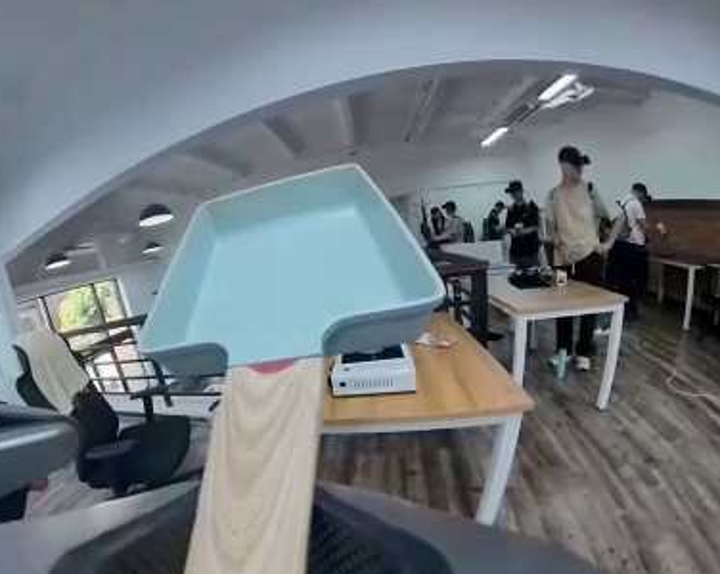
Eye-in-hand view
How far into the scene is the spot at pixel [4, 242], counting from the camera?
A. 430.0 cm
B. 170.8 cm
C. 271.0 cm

B. 170.8 cm

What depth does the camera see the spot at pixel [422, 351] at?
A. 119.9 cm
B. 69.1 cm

A. 119.9 cm

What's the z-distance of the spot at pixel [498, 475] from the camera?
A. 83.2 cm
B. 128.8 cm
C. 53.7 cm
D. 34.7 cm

A. 83.2 cm

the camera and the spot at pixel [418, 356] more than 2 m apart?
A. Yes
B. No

B. No

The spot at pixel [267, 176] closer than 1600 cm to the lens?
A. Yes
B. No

A. Yes

